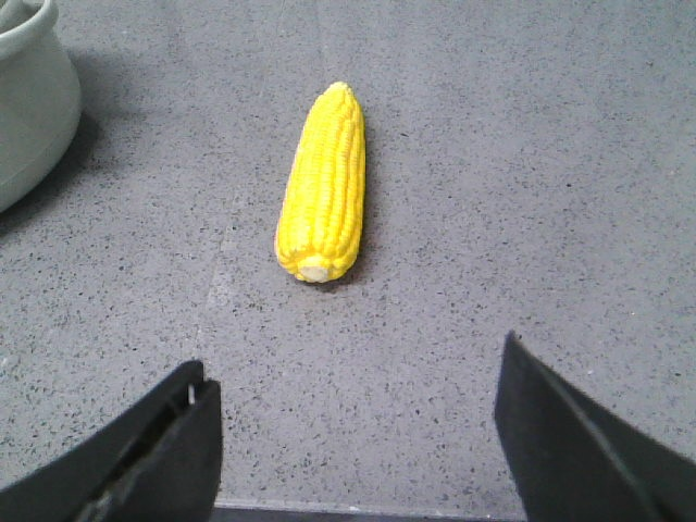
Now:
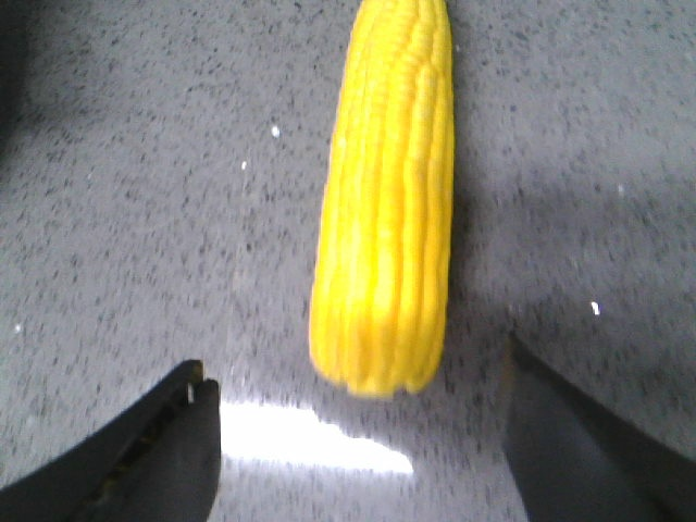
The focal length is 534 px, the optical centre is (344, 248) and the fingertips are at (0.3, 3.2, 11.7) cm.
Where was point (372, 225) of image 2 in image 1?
[317, 176]
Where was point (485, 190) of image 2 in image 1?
[386, 199]
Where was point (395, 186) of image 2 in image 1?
[331, 160]
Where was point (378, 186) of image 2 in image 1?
[322, 160]
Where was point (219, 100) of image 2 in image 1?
[222, 159]
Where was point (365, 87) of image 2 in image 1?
[315, 125]
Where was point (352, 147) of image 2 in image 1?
[307, 148]
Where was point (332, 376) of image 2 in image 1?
[290, 251]
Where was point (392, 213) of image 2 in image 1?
[329, 170]
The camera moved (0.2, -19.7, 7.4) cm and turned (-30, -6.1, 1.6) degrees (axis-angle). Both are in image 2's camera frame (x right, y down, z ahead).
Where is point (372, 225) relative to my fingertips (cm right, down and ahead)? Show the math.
Same point in image 1: (317, 176)
Lens distortion: small
With the camera's turn undone = (317, 176) rotated by (30, 6.1, -1.6) degrees = (369, -164)
Disparity in y = -164 - 225 = -389 px
Pixels from centre = -164 - 248 = -412 px
Depth = (focal length * move down - pixels from centre * move ahead) / disparity = (534 * (-19.7) - (-412) * 7.4) / (-389) = (-10519.8 - (-3048.8)) / (-389) = -7471 / (-389) = 19.2 cm
Right of the camera = (x - centre x) * depth / focal length = (372 - 344) * 19.2 / 534 = 1.0 cm
Down from the camera = (y - centre y) * depth / focal length = (225 - 248) * 19.2 / 534 = -0.8 cm
From the fingertips = (right, down, depth) - fingertips = (1.0, -0.8, 19.2) - (0.3, 3.2, 11.7) = (0.7, -4.0, 7.5) cm
Between the fingers? no
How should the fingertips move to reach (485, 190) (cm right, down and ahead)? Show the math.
Same point in image 1: (386, 199)
Lens distortion: small
With the camera's turn undone = (386, 199) rotated by (30, 6.1, -1.6) degrees = (455, -136)
Disparity in y = -136 - 190 = -326 px
Pixels from centre = -136 - 248 = -384 px
Depth = (focal length * move down - pixels from centre * move ahead) / disparity = (534 * (-19.7) - (-384) * 7.4) / (-326) = (-10519.8 - (-2841.6)) / (-326) = -7678.2 / (-326) = 23.6 cm
Right of the camera = (x - centre x) * depth / focal length = (485 - 344) * 23.6 / 534 = 6.2 cm
Down from the camera = (y - centre y) * depth / focal length = (190 - 248) * 23.6 / 534 = -2.6 cm
From the fingertips = (right, down, depth) - fingertips = (6.2, -2.6, 23.6) - (0.3, 3.2, 11.7) = (5.9, -5.8, 11.9) cm
Between the fingers? no
